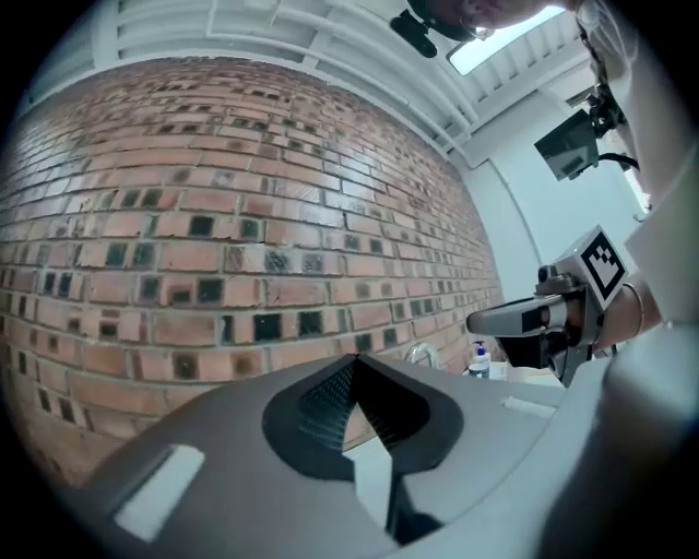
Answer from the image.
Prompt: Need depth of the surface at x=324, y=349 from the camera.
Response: 303 millimetres

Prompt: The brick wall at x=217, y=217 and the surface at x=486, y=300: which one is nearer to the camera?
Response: The brick wall at x=217, y=217

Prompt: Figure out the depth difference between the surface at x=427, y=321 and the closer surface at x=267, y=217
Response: 175 millimetres

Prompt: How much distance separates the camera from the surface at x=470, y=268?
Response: 790 millimetres

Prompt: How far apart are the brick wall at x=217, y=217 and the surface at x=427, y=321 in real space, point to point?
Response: 602 millimetres

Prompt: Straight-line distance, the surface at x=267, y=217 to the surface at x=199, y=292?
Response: 190 millimetres

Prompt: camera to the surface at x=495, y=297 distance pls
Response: 964 millimetres

